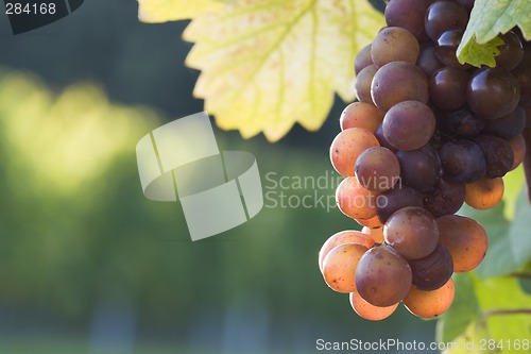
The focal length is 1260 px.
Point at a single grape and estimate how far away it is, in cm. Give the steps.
Position in the image: (382, 276)
Edges: (378, 247), (388, 305)
Apparent size = √((388 - 378)² + (305 - 247)²) = 59 px
Actual size ≈ 1.5 cm
Distance = focal length · actual size / apparent size = 1260 · 1.5 / 59 = 32.0 cm
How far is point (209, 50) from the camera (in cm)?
46.1
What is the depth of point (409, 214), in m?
0.326
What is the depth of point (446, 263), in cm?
32.6
